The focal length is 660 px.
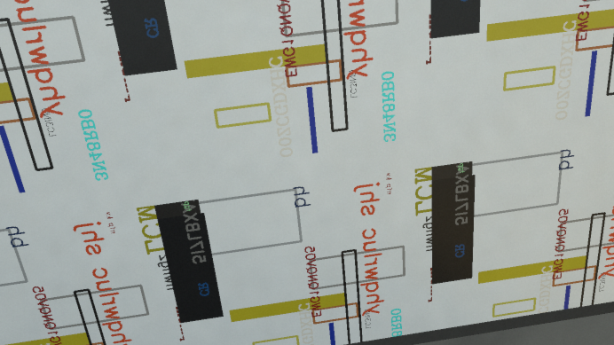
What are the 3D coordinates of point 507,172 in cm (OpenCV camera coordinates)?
(13.1, 0.0, 43.2)

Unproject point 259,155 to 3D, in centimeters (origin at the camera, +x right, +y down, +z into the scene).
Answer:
(-2.9, -1.0, 40.5)

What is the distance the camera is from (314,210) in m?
0.427

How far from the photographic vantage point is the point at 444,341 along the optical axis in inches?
25.85

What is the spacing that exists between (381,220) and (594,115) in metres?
0.152

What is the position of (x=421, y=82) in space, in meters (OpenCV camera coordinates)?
(0.069, -0.054, 0.397)

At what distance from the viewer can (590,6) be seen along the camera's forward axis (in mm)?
389

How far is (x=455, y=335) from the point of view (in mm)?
489

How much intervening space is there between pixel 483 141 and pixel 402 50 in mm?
83

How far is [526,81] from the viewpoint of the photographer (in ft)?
1.330

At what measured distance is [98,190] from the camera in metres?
0.402

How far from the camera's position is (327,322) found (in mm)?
468

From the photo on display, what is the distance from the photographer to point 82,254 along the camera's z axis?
1.377ft

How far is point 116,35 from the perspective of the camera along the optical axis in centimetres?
36.3
